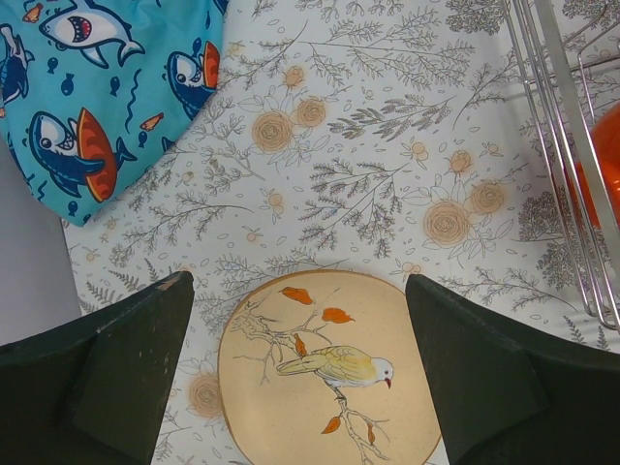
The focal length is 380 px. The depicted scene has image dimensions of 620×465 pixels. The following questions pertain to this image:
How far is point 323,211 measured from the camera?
355 mm

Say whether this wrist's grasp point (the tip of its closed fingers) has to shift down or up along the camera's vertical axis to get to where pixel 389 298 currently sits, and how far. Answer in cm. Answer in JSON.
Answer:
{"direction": "down", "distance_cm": 3.6}

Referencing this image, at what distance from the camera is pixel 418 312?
135 millimetres

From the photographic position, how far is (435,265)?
33.8cm

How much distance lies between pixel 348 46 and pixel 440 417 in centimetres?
33.2

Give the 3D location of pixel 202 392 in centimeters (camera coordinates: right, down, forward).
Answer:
(-9.8, 15.5, 37.4)

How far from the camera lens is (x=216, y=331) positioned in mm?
372

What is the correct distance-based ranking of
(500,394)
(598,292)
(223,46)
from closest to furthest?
1. (500,394)
2. (598,292)
3. (223,46)

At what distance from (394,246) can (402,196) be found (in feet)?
0.151

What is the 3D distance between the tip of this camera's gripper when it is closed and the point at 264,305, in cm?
20.3

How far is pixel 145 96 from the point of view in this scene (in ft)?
1.138

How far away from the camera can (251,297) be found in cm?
33.9

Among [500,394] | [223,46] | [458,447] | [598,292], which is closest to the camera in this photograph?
[500,394]

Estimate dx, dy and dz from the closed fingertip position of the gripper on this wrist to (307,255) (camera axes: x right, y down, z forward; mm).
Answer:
(6, 0, 208)

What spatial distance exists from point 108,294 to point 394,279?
0.289 metres

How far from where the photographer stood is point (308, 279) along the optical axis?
0.333 meters

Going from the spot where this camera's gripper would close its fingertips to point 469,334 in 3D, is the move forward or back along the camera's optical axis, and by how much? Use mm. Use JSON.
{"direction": "back", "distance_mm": 55}

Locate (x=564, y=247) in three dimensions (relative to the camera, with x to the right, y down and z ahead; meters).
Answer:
(0.224, 0.010, 0.321)

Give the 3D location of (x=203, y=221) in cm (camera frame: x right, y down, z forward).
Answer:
(-9.7, -1.4, 37.5)

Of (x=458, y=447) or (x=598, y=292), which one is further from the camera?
(x=598, y=292)

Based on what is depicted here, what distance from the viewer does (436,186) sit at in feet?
1.110

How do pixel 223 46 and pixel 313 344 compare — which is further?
pixel 223 46

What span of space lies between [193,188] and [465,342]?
1.071 feet

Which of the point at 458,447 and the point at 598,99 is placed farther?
the point at 598,99

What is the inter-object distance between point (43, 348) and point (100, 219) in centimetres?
35.9

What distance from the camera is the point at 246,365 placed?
35.1cm

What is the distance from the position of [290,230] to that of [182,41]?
0.209 meters
